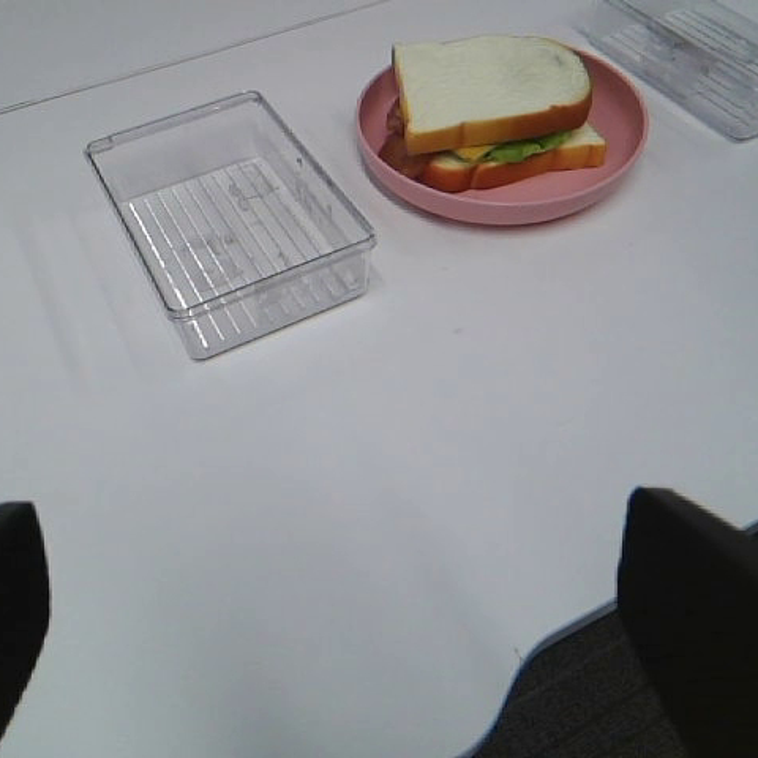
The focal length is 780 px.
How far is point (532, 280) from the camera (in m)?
0.500
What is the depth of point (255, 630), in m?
0.362
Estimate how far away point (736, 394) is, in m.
0.435
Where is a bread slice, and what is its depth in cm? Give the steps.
Location: (477, 90)
Edges: (399, 100), (587, 73)
Span in pixels = sqrt((587 - 399)**2 + (100 - 73)**2) = 190 px
Real span ~ 13.4 cm
Depth = focal length * real span / span in pixels = 780 * 13.4 / 190 = 55.0 cm
